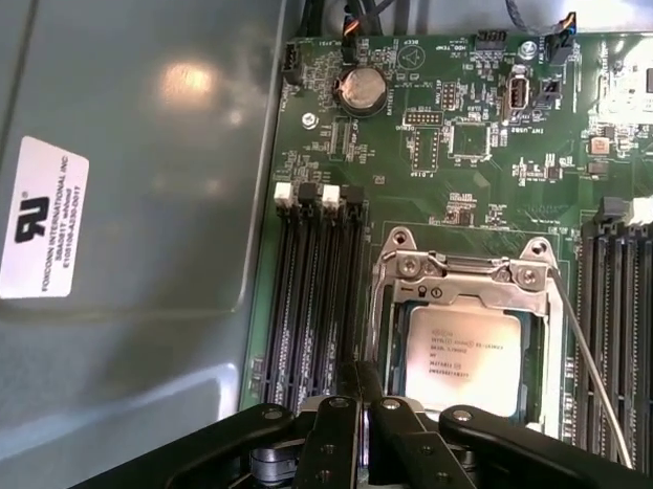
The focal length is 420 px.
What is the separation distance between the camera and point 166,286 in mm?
124

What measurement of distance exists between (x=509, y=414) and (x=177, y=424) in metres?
0.121

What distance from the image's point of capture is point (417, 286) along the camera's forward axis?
0.166m

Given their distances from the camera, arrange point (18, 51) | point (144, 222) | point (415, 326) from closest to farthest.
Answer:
point (18, 51) → point (144, 222) → point (415, 326)

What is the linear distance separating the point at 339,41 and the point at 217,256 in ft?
0.391

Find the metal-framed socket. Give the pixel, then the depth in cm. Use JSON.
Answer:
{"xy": [399, 267], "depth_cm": 17.1}

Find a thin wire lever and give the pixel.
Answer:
(590, 361)

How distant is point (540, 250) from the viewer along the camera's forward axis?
0.554 feet

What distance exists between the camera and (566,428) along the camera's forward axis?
0.155 m

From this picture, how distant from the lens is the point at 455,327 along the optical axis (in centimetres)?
16.1

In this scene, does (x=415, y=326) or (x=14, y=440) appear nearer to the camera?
(x=14, y=440)

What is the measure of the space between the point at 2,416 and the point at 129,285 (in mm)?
39

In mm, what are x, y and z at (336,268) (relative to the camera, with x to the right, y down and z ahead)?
(4, 10, 179)

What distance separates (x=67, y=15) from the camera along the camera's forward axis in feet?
0.267

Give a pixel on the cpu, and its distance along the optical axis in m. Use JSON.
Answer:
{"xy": [460, 354], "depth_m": 0.159}

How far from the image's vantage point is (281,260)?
183mm

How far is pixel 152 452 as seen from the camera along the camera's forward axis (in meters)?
0.086

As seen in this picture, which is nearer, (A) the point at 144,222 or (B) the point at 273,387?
(A) the point at 144,222

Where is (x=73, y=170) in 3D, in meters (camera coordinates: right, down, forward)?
(-0.053, -0.016, 0.086)

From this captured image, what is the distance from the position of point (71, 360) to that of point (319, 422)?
0.192 feet
